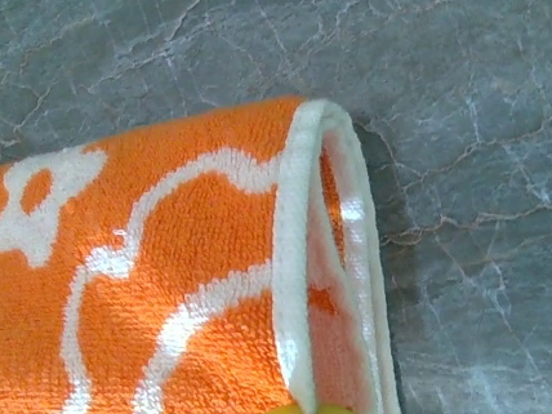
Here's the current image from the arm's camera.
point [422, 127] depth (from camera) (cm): 13.7
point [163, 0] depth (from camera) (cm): 16.7
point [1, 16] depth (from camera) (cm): 19.9
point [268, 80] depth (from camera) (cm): 15.5
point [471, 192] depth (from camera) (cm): 13.3
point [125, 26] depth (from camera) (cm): 17.5
